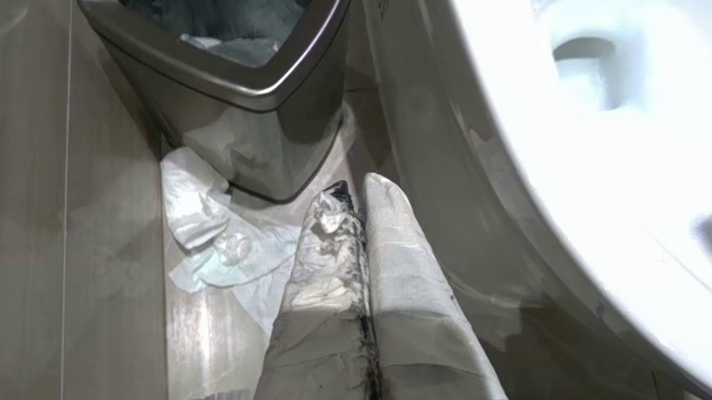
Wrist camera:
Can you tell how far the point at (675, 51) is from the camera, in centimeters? 55.9 cm
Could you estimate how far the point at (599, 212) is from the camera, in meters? 0.332 m
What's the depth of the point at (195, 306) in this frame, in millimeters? 706 mm
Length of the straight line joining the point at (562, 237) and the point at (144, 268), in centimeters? 50.2 cm
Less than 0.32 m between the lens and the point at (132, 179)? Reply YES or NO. NO
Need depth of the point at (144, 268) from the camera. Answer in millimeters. 645 mm
